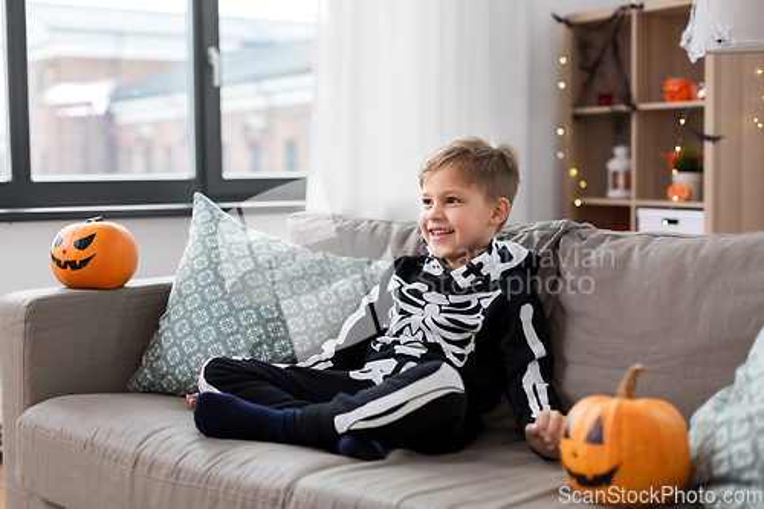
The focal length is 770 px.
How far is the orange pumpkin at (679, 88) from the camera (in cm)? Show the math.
Opposite edges: (662, 90), (692, 90)
Physical size ≈ 12.3 cm
Apparent size = 692 - 662 = 30 px
Distance from the camera = focal length × physical size / apparent size = 770 × 12.3 / 30 = 315.7 cm
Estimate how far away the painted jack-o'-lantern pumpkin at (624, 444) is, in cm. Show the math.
Opposite edges: (637, 363), (636, 506)
Physical size ≈ 20.3 cm
Apparent size = √((637 - 636)² + (506 - 363)²) = 143 px
Distance from the camera = focal length × physical size / apparent size = 770 × 20.3 / 143 = 109.3 cm
